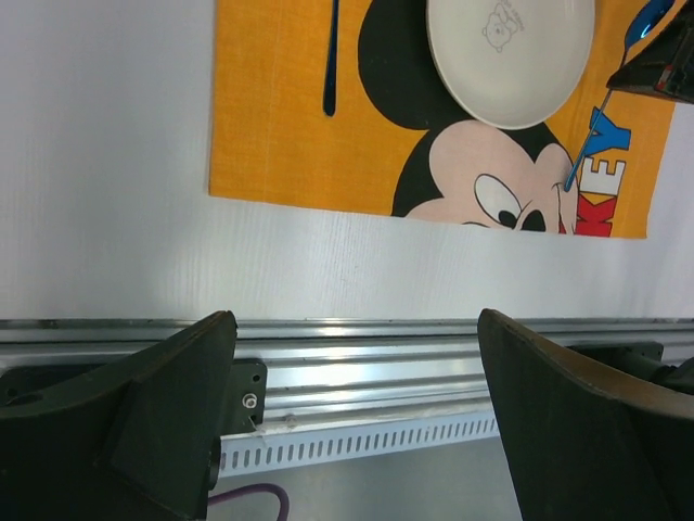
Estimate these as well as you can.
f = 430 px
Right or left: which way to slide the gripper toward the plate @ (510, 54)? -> right
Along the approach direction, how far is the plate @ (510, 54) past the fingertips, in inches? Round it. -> 14
